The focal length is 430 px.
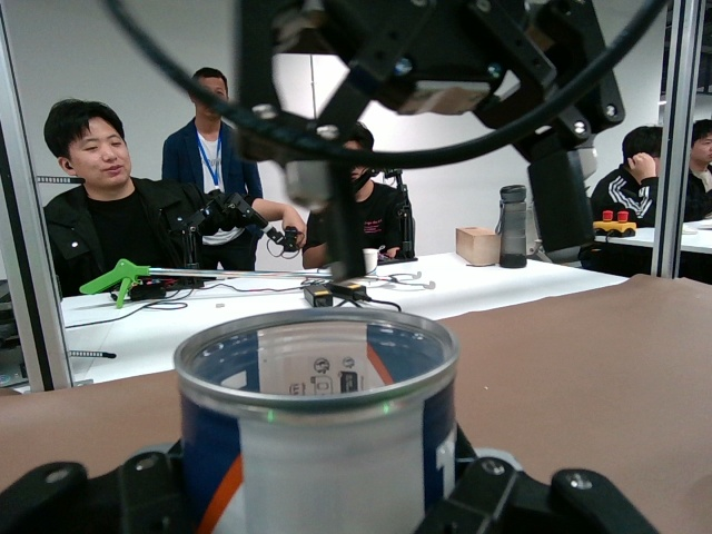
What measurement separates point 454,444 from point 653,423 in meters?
0.444

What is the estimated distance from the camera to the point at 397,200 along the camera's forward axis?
1.707m

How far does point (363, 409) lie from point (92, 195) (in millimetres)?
1513

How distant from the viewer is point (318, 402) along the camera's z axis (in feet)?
0.282

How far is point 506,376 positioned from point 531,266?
2.635 feet

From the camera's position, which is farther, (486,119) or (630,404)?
(630,404)

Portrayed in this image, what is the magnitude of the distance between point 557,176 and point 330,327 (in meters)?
0.150

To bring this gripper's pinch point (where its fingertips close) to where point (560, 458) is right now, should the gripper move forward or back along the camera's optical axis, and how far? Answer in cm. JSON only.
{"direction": "forward", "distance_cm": 22.6}

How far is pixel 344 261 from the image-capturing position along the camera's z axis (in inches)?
6.57

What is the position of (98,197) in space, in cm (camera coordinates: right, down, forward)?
(-81.2, -23.1, 133.2)

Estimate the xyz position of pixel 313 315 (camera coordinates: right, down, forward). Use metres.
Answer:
(-0.016, 0.015, 0.147)

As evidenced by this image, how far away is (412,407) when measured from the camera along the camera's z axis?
9.4 centimetres

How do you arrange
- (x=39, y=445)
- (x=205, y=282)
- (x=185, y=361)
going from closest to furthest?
(x=185, y=361)
(x=39, y=445)
(x=205, y=282)

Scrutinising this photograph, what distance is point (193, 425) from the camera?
0.320 feet

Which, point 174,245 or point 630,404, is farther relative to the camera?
point 174,245

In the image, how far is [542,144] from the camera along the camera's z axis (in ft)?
0.728

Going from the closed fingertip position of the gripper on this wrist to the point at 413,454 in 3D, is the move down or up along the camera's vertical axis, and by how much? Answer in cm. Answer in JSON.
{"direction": "up", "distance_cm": 2.2}

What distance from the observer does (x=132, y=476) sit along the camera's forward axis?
0.342 feet

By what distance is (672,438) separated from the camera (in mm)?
412

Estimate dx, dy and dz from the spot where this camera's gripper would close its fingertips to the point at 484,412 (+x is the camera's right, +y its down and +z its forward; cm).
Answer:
(14.9, 9.3, 31.0)

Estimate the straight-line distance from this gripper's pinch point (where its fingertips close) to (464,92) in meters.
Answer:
0.154

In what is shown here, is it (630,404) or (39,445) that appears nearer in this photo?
(39,445)

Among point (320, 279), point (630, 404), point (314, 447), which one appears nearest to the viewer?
point (314, 447)

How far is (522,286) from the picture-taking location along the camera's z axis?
104.4cm

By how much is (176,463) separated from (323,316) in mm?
61

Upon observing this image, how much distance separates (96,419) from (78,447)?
0.166ft

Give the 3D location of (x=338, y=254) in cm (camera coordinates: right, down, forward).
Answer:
(-0.8, -0.7, 16.8)
